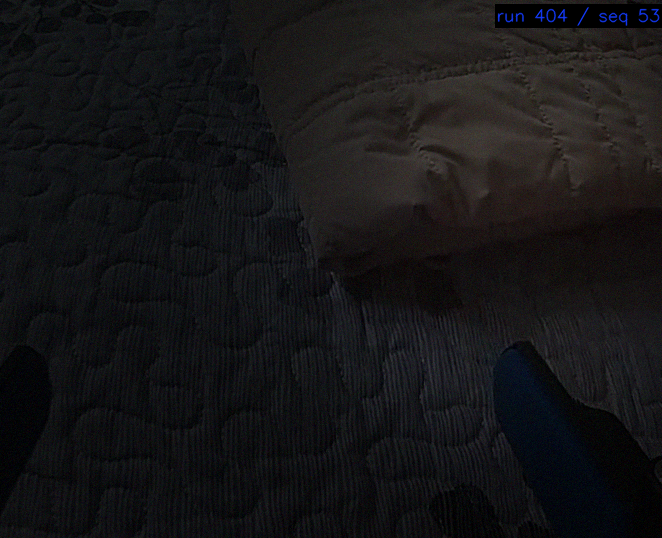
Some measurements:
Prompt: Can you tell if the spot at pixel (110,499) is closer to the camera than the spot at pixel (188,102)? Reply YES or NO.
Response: YES.

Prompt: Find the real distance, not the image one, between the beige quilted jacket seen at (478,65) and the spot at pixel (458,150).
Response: The segment joining the beige quilted jacket seen at (478,65) and the spot at pixel (458,150) has a length of 4.5 cm.

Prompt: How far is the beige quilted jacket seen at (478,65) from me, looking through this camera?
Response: Looking through the camera, the beige quilted jacket seen at (478,65) is about 23.8 cm away.

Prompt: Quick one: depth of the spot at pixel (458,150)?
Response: The spot at pixel (458,150) appears at a camera distance of 22.1 cm.

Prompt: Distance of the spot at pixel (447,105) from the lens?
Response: The distance between the camera and the spot at pixel (447,105) comes out to 22.8 cm.

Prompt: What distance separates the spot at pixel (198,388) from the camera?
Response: In camera coordinates, the spot at pixel (198,388) has a depth of 21.1 cm.

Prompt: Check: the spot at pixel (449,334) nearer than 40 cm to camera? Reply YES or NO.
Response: YES.

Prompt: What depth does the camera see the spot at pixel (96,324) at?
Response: From the viewpoint of this photo, the spot at pixel (96,324) is 21.8 cm away.

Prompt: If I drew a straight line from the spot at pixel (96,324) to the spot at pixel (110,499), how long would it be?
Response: The estimated distance from the spot at pixel (110,499) to the spot at pixel (96,324) is 6.9 cm.

